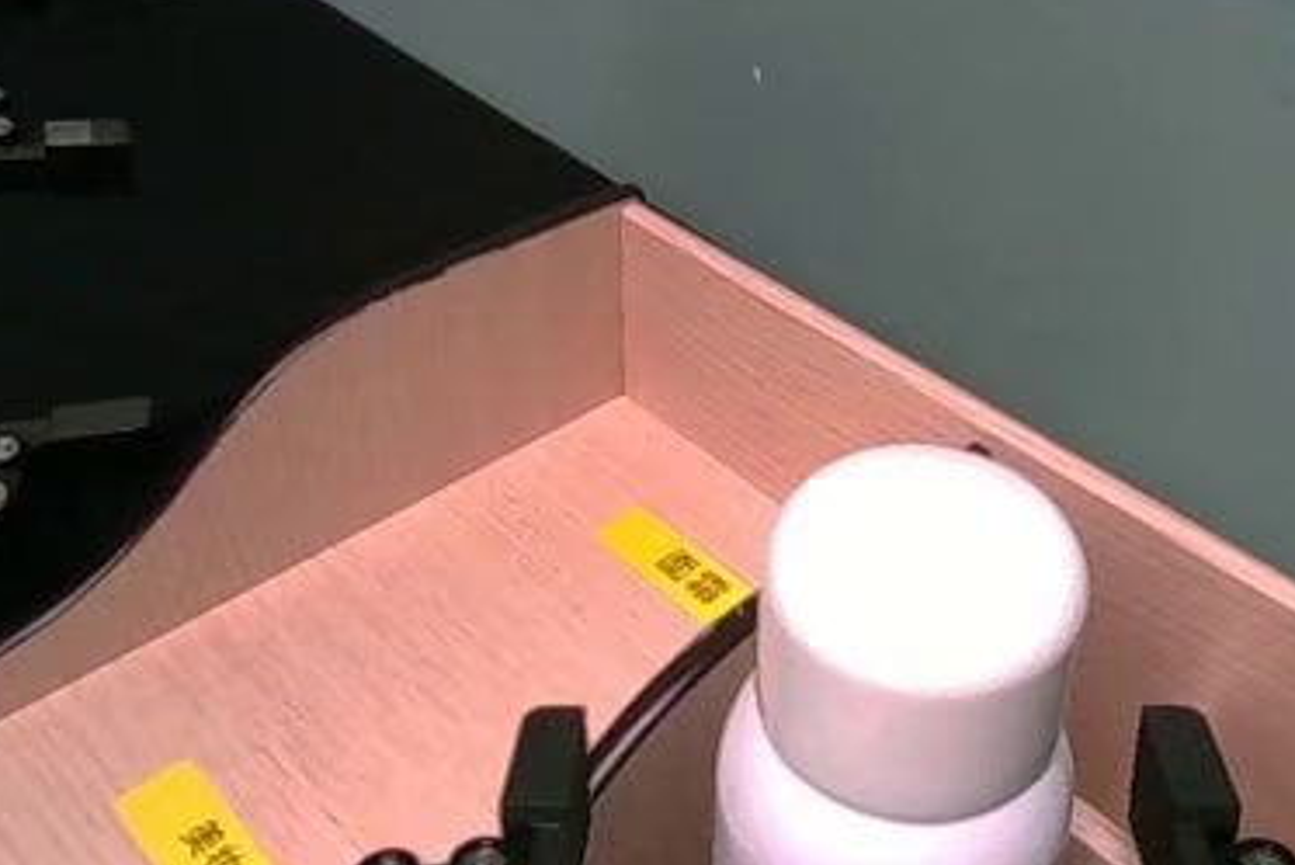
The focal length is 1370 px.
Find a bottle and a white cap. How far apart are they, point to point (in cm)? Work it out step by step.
Bottle: at (890, 755), depth ~ 14.3 cm
White cap: at (928, 571), depth ~ 14.5 cm
Gap across the image ~ 2.0 cm
Depth gap = 14.5 - 14.3 = 0.2 cm
Straight-line distance = sqrt(gap across the image**2 + depth gap**2) = sqrt(2.0**2 + 0.2**2) = 2.0 cm
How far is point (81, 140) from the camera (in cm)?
31.1
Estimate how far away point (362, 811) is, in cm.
23.8
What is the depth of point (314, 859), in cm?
23.0
